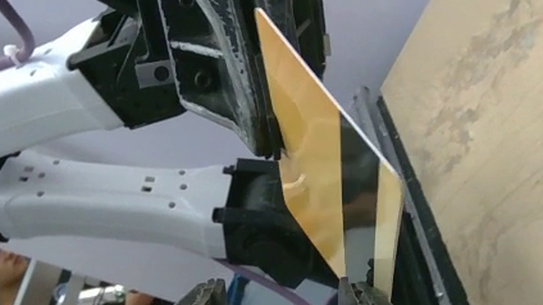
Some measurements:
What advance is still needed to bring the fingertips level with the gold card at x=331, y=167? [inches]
0.2 inches.
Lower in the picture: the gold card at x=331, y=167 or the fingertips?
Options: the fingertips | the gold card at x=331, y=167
the fingertips
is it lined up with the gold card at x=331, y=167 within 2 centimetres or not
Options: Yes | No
No
